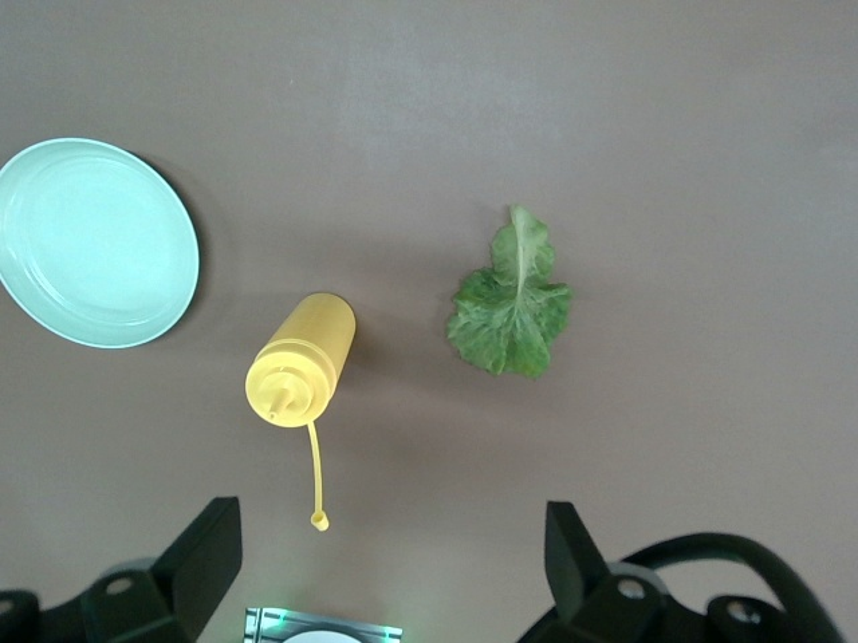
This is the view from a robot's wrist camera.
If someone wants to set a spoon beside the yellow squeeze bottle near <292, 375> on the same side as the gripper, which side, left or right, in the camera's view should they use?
right
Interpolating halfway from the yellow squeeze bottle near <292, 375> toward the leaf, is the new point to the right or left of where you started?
right
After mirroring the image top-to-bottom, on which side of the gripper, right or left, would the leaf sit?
right
